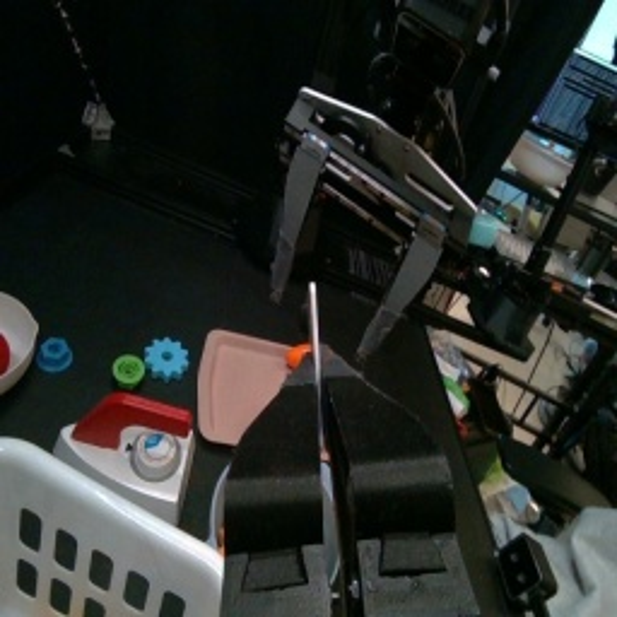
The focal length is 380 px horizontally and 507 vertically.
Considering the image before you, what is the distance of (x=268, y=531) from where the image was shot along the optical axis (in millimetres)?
73

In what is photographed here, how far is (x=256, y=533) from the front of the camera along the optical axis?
73mm

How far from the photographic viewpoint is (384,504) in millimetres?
72

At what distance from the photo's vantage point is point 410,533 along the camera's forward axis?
7.2cm
